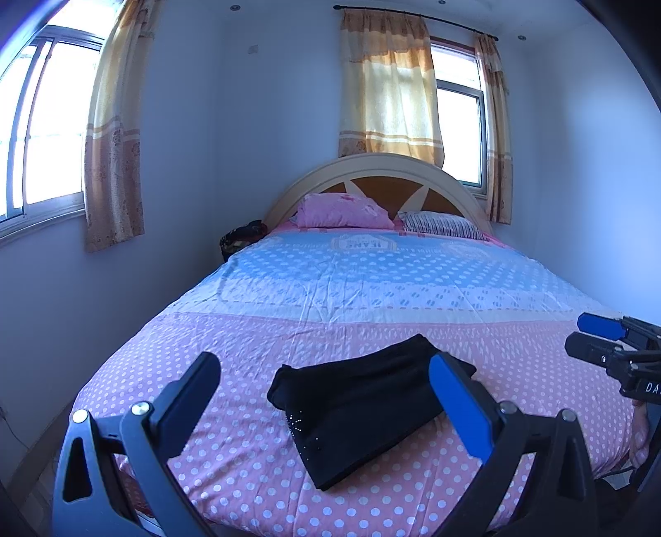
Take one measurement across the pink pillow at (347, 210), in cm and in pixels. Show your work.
Physical size ≈ 57.9 cm
Edge pixels: (297, 209), (387, 211)
Size in pixels = √((387 - 297)² + (211 - 209)²) = 90 px
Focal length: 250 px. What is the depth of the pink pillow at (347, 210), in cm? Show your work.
Distance from the camera = focal length · physical size / size in pixels = 250 · 57.9 / 90 = 160.8 cm
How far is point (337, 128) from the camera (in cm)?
172.2
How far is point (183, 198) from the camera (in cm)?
151.2
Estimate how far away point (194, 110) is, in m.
1.403
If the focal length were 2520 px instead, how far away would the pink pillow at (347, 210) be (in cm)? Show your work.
Distance from the camera = focal length · physical size / size in pixels = 2520 · 57.9 / 90 = 1621.2 cm
